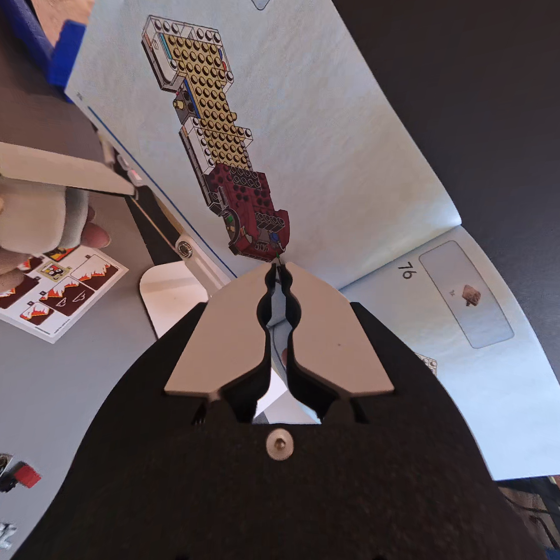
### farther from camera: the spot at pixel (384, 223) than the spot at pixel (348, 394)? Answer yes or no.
yes

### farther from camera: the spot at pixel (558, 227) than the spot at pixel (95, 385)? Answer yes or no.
no

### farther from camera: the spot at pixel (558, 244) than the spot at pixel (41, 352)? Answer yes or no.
no

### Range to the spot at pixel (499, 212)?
10.8 centimeters

